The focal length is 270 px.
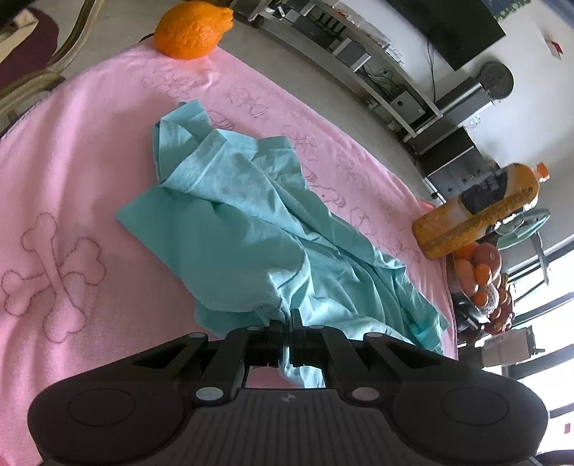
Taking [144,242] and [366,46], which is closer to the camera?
[144,242]

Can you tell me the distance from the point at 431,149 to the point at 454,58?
901 mm

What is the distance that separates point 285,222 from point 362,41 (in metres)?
2.064

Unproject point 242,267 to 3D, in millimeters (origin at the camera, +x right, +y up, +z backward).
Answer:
(-31, -10, -175)

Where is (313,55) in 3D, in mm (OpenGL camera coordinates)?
(190, 1581, -1708)

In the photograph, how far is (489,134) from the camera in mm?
1813

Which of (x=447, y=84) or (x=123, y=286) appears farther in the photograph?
(x=447, y=84)

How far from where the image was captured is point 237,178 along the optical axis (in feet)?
0.705

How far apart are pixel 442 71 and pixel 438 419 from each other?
2.505 meters

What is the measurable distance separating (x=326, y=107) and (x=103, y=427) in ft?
5.745

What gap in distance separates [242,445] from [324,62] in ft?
7.650

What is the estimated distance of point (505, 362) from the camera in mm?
438

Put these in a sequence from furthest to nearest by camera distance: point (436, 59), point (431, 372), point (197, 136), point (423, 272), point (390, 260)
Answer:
point (436, 59) → point (423, 272) → point (390, 260) → point (197, 136) → point (431, 372)

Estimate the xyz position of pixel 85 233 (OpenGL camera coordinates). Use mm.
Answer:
(-142, 13, -145)

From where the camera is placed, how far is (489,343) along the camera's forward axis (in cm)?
49.1

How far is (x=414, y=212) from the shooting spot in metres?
0.492

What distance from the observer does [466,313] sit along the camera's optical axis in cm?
48.4

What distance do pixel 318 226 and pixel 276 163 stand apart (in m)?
0.079

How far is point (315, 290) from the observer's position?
9.24 inches

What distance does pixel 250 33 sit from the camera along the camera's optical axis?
1424 mm

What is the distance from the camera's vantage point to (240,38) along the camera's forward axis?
1.297m

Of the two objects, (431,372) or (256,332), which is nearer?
(431,372)

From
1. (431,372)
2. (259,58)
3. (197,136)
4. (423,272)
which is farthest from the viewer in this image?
(259,58)
